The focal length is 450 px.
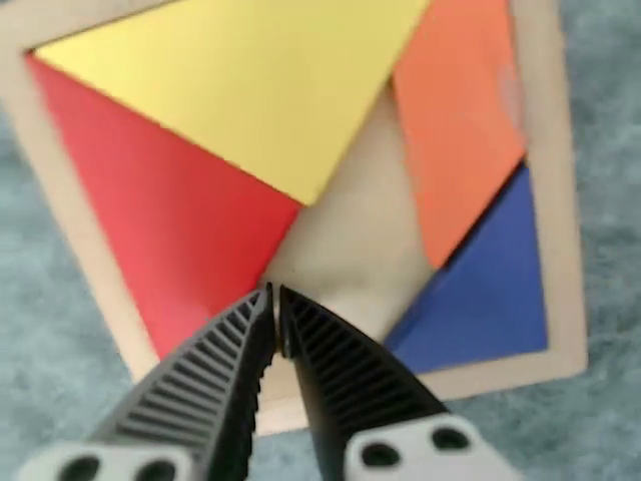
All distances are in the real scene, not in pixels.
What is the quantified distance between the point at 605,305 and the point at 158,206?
12.0 cm

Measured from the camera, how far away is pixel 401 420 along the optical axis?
0.082 m

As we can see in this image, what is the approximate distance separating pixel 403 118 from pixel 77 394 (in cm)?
12.4

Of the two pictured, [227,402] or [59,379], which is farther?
[59,379]

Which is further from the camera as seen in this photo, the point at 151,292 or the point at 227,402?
the point at 151,292

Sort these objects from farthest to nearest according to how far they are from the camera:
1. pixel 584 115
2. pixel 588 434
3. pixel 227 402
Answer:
pixel 588 434, pixel 584 115, pixel 227 402

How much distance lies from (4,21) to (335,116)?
0.246ft

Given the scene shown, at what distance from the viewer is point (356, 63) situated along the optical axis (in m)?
0.097

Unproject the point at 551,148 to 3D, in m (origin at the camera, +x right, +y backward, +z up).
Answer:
(0.053, -0.104, 0.022)

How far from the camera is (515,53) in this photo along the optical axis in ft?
0.318

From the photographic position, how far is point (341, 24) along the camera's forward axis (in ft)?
0.311

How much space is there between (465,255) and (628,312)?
0.052m

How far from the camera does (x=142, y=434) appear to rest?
0.260 ft

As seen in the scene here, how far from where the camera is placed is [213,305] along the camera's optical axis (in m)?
0.118

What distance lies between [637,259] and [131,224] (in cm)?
13.0

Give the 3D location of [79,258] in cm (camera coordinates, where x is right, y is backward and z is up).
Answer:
(-6.1, -11.6, -0.4)

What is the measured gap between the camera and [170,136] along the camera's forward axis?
0.104 m

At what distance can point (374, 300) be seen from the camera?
0.398 ft

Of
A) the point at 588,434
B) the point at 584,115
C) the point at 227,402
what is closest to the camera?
the point at 227,402

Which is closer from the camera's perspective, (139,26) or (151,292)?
(139,26)

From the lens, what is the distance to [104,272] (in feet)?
0.385

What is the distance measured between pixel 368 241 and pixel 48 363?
0.336 ft

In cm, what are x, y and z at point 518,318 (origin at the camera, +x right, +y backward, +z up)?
(5.2, -11.8, -2.0)
